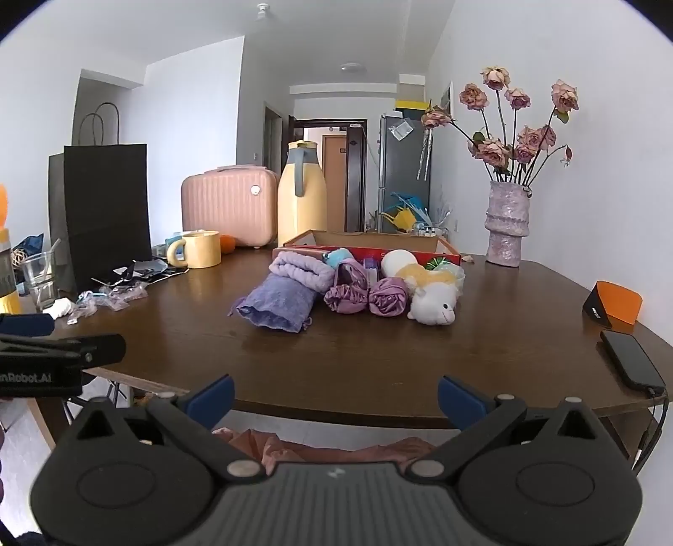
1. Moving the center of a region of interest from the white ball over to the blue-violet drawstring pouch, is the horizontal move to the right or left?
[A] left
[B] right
A
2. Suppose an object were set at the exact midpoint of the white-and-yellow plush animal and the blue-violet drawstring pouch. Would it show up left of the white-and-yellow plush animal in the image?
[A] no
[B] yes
B
